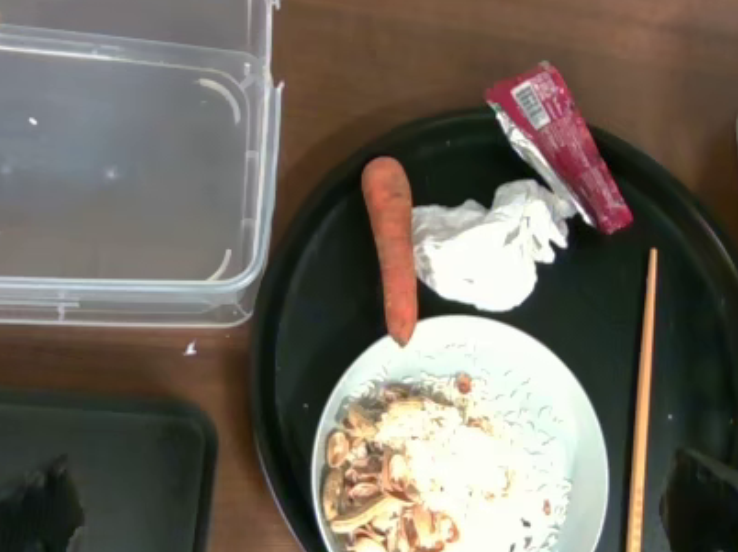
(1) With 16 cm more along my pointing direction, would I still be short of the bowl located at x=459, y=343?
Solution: yes
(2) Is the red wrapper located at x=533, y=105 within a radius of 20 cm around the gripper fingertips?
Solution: no
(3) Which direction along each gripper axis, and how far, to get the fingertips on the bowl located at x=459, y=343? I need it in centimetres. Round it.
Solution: right 5 cm; down 14 cm; forward 26 cm
